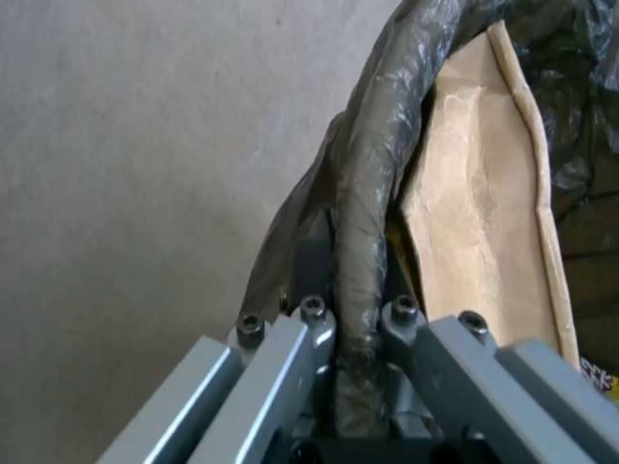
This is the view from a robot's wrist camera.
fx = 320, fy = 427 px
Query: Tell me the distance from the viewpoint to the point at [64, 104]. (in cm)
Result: 39.5 centimetres
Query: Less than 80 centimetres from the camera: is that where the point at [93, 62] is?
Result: yes
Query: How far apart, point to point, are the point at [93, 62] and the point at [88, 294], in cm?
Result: 24.5 centimetres
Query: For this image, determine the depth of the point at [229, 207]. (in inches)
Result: 18.2 inches
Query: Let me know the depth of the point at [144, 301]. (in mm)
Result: 378 millimetres
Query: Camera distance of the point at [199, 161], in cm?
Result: 46.0 centimetres
